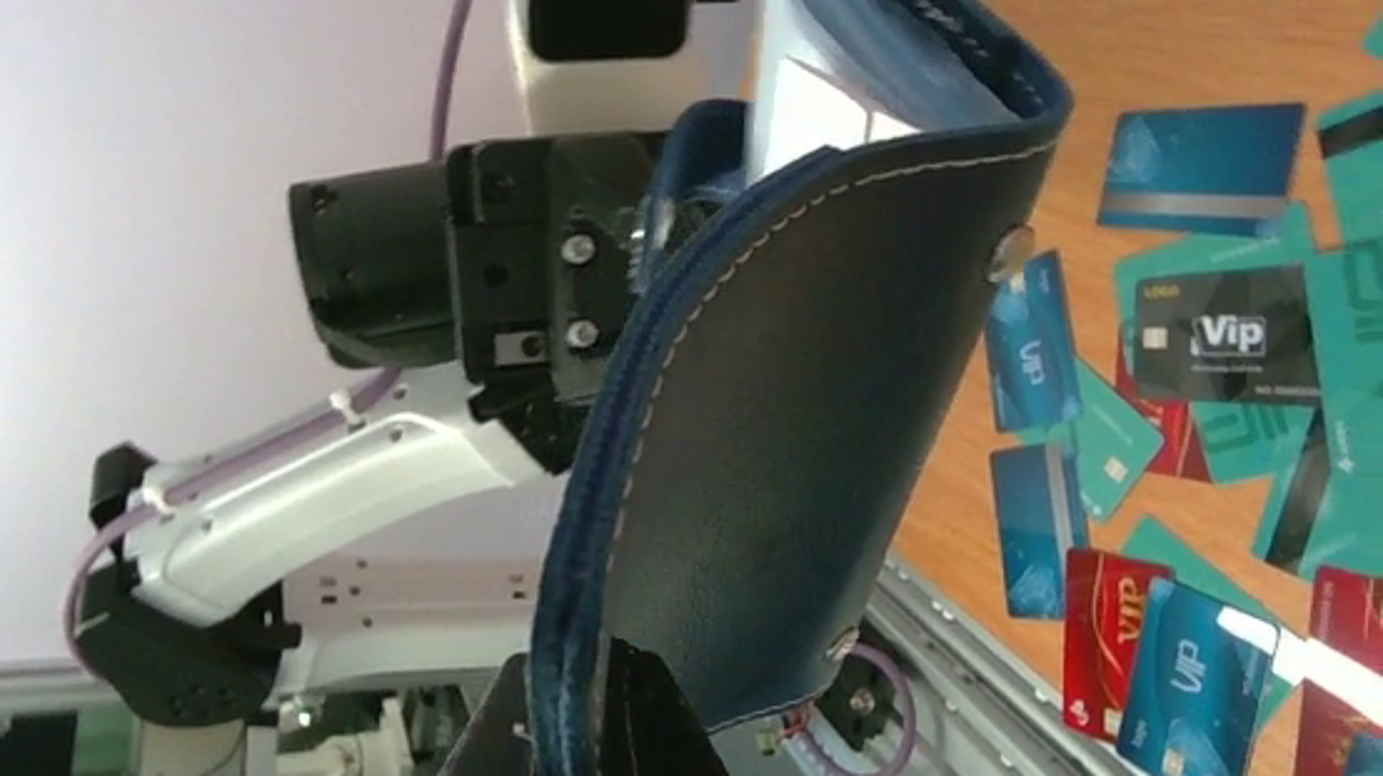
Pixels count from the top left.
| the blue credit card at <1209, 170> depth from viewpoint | 41.3 centimeters |
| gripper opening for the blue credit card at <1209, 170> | 5.4 centimeters |
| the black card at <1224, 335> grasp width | 7.0 centimeters |
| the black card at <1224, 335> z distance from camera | 40.2 centimeters |
